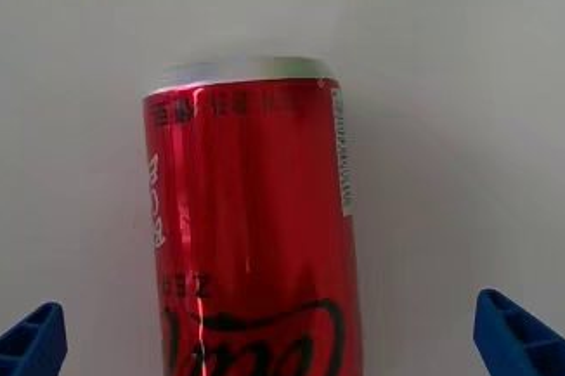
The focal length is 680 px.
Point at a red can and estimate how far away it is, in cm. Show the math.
Location: (252, 196)
Edge pixels: (159, 294), (356, 279)
Size in the image = sqrt((356 - 159)**2 + (294 - 279)**2) = 198 px
Physical size ~ 4.9 cm
Distance = focal length * physical size / size in the image = 680 * 4.9 / 198 = 16.8 cm
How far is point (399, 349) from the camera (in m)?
0.205
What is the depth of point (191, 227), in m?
0.159
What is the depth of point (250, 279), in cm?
15.5
